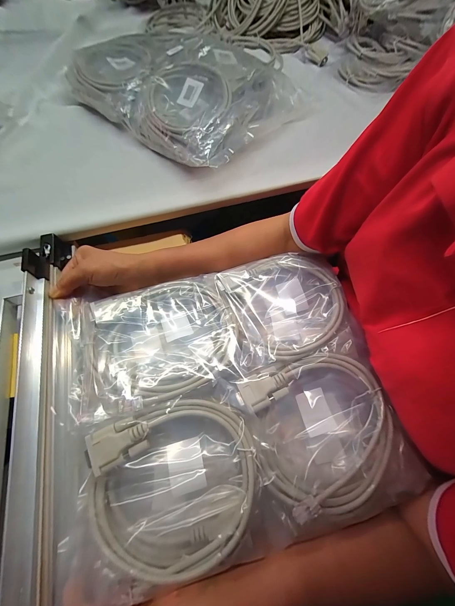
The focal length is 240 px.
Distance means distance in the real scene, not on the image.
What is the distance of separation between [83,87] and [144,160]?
147 millimetres

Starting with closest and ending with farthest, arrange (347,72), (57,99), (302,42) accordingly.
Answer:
(57,99) < (347,72) < (302,42)

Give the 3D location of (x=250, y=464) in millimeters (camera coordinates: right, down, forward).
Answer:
(20, 138, 207)

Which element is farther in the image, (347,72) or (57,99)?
(347,72)

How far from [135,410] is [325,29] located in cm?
89.2

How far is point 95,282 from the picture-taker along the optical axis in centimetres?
27.7

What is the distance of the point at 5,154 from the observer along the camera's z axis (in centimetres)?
37.8

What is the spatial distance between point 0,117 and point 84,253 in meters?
0.336

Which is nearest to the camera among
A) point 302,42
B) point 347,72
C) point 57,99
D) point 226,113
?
point 226,113

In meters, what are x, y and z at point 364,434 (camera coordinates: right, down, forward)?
(0.126, 0.121, 0.222)

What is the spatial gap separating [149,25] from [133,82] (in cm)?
35.5

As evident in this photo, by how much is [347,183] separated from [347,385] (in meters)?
0.202

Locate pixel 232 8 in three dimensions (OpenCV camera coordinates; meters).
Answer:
(0.011, -0.697, 0.572)

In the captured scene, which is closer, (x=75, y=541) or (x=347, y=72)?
(x=75, y=541)

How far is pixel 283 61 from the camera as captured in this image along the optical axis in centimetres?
53.5

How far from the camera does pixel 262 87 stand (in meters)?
0.407

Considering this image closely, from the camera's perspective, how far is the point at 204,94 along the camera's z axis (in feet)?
1.211

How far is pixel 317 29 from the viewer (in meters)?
0.561

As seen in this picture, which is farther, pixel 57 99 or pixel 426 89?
pixel 57 99

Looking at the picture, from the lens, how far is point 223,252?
0.309 meters

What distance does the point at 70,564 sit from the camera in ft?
0.633

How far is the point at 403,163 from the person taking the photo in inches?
7.24

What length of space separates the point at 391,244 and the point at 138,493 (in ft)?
0.944
